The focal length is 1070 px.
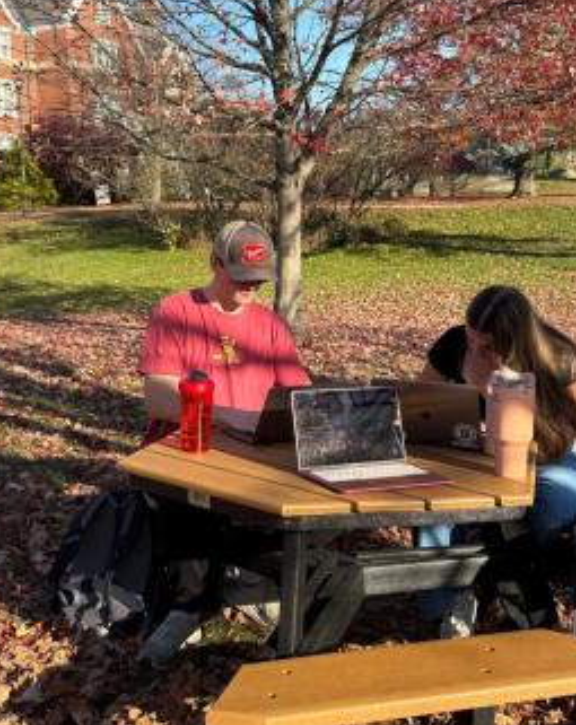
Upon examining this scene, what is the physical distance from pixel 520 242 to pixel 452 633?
20357mm

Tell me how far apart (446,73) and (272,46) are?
1.29 metres

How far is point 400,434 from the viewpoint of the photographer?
12.1 ft

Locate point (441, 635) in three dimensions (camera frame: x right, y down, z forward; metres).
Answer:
(0.63, 1.12, 4.39)

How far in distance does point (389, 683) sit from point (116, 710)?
144 centimetres

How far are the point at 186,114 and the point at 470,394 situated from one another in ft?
14.9

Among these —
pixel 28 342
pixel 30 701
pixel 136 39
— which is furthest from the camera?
pixel 28 342

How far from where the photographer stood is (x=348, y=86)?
7755 millimetres

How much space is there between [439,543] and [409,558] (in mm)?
816

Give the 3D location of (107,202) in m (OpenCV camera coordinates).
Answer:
(-6.02, -5.34, 35.81)

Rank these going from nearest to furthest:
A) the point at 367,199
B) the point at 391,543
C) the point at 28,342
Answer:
the point at 391,543
the point at 28,342
the point at 367,199

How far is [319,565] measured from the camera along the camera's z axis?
3.67m

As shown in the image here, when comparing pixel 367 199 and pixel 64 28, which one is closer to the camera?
pixel 64 28

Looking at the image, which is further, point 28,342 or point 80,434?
point 28,342

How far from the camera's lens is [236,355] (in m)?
4.58

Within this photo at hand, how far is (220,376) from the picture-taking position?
15.0 feet

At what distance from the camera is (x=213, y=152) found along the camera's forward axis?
9181mm

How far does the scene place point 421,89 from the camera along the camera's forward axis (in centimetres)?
795

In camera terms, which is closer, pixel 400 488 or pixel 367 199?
pixel 400 488

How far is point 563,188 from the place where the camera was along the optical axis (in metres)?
39.8

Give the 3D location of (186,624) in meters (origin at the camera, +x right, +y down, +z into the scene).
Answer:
(-0.42, 1.07, 4.40)

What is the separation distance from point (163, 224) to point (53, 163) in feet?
36.1

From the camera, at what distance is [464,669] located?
123 inches
